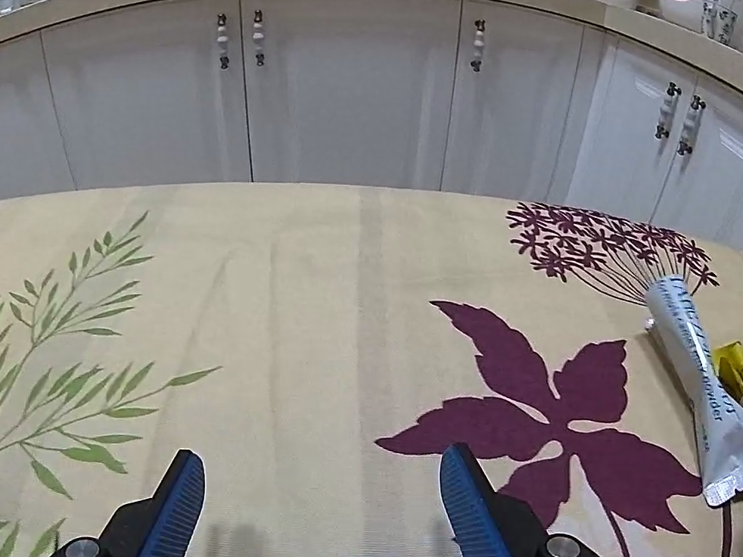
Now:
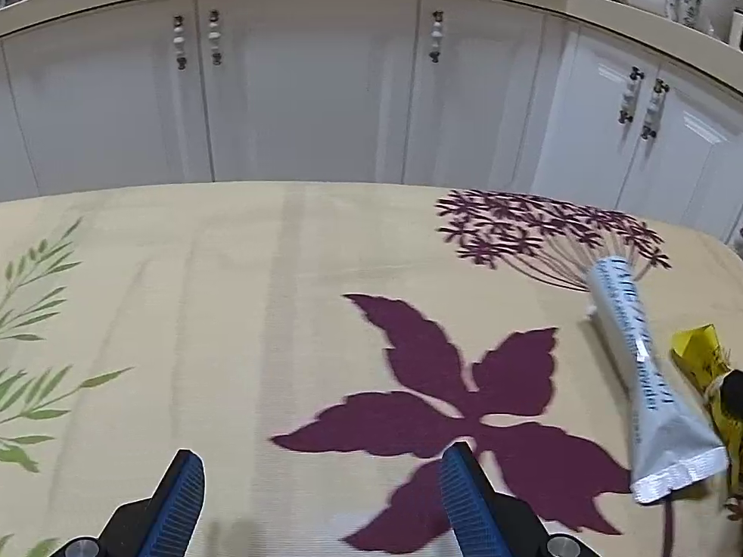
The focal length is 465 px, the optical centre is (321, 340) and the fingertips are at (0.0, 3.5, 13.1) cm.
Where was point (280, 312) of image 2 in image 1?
[370, 316]
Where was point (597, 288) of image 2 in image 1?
[657, 304]
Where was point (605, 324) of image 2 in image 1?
[665, 338]
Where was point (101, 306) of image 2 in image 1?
[182, 303]
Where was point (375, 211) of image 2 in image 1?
[451, 220]
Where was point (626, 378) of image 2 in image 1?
[689, 390]
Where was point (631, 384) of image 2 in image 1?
[695, 396]
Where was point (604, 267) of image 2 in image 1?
[664, 286]
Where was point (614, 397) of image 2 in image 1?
[675, 406]
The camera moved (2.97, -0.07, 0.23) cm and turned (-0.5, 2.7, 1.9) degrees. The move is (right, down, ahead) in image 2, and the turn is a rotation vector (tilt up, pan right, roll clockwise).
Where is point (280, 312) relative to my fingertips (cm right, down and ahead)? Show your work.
Same point in image 1: (370, 316)
Lens distortion: small
Without the rotation = (370, 316) rotated by (0.5, -2.7, -1.9) degrees = (347, 311)
Disparity in x = 347 - 280 = 67 px
Pixels from centre = 347 - 321 = 26 px
Depth = (focal length · move right - pixels from centre · move ahead) / disparity = (465 · 2.97 - 26 · 0.23) / 67 = (1381.05 - 5.98) / 67 = 1375.07 / 67 = 20.5 cm
Right of the camera = (x - centre x) · depth / focal length = (280 - 321) · 20.5 / 465 = -1.8 cm
Down from the camera = (y - centre y) · depth / focal length = (312 - 340) · 20.5 / 465 = -1.2 cm
From the fingertips = (right, down, depth) - fingertips = (-1.8, -1.2, 20.5) - (0.0, 3.5, 13.1) = (-1.8, -4.7, 7.4) cm
Is that point where the fingertips would close? no
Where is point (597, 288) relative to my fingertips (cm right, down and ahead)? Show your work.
Same point in image 1: (657, 304)
Lens distortion: too large to triangulate
Depth ≈ 17.3 cm
Right of the camera ≈ 11.8 cm
Down from the camera ≈ -2.2 cm
From the fingertips = (right, down, depth) - fingertips = (11.8, -2.2, 17.3) - (0.0, 3.5, 13.1) = (11.8, -5.7, 4.2) cm
Is that point where the fingertips would close? no
